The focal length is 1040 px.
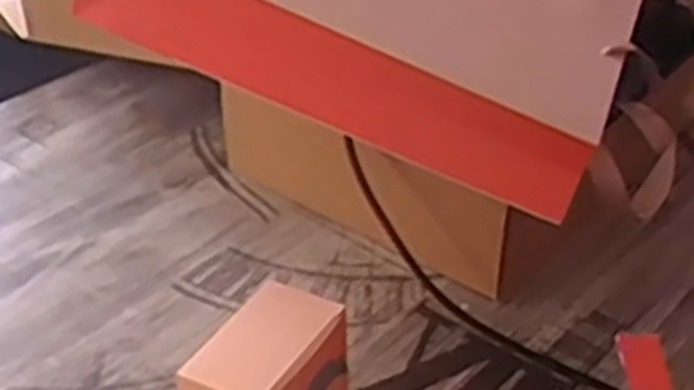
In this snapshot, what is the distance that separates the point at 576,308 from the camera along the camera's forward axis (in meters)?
0.70

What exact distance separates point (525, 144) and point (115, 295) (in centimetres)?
29.3

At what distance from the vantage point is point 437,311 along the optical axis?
2.262 feet

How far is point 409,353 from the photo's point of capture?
0.66 meters

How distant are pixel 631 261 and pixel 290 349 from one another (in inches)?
12.53

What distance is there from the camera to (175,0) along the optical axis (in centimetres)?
65.8

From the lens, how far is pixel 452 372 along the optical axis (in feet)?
2.12

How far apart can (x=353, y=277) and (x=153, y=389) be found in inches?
6.44

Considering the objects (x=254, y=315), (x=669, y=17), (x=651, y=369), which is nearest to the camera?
(x=254, y=315)

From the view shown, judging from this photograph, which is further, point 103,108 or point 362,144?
point 103,108

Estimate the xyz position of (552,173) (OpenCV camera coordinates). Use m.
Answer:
(0.128, -0.014, 0.640)

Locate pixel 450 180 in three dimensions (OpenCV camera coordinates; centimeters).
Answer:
(6.6, -0.9, 66.0)

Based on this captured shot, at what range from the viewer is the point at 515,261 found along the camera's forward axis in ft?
2.33

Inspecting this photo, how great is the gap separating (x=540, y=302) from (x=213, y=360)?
0.27 m

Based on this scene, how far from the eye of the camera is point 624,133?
74.2 centimetres

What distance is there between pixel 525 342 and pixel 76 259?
320 mm

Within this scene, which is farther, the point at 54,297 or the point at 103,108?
the point at 103,108

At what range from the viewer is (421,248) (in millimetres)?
714

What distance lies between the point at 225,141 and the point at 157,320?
19.6 cm

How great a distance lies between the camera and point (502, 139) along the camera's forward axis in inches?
25.19

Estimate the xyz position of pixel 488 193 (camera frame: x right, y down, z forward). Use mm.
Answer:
(89, -1, 652)

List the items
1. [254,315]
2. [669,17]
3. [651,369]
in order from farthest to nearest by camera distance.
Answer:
[669,17] > [651,369] > [254,315]
